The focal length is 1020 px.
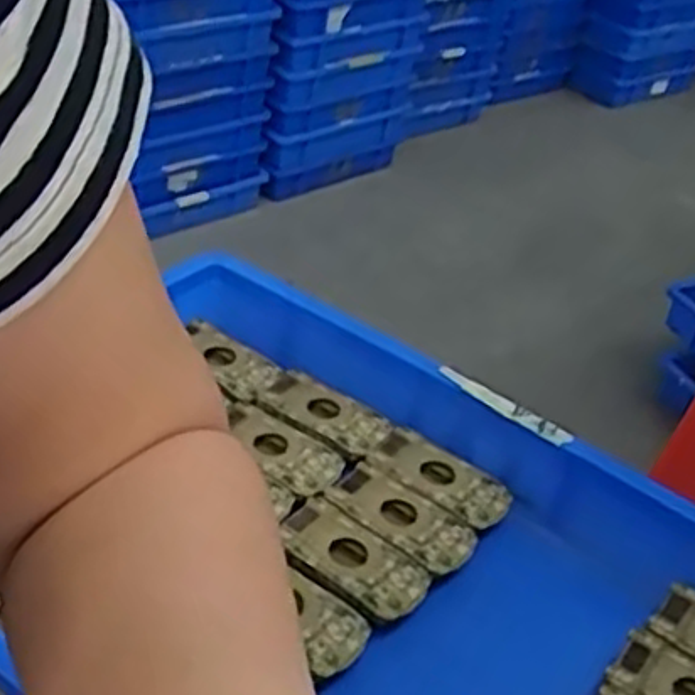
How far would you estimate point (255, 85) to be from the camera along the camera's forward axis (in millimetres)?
1909

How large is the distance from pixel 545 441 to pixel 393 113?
1.54 meters

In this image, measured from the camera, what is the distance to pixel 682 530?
2.146 feet

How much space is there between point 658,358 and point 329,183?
0.81 m

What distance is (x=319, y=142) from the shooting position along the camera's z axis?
2.05 metres

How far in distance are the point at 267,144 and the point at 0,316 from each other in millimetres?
1821

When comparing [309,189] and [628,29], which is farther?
[628,29]

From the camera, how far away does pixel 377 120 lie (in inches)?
83.40

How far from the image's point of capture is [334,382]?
2.583ft

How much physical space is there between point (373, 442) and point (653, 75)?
88.18 inches

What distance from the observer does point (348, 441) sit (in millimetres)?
733

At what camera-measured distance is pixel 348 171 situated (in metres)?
2.17

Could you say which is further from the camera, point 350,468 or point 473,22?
point 473,22

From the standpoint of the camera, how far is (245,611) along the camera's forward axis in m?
0.23

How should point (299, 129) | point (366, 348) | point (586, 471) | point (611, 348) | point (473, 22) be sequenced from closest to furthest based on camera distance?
point (586, 471)
point (366, 348)
point (611, 348)
point (299, 129)
point (473, 22)

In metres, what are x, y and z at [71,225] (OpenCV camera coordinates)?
(-0.062, -0.027, 0.227)

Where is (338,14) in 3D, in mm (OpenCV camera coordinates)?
(-18, -613, 1901)

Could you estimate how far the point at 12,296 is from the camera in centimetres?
21.8

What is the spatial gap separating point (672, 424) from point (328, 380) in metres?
0.95

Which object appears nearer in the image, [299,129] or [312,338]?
[312,338]

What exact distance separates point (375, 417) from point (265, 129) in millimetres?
1317

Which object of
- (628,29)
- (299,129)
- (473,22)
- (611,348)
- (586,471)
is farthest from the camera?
(628,29)

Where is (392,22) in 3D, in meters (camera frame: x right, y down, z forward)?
(0.084, -0.617, 1.966)
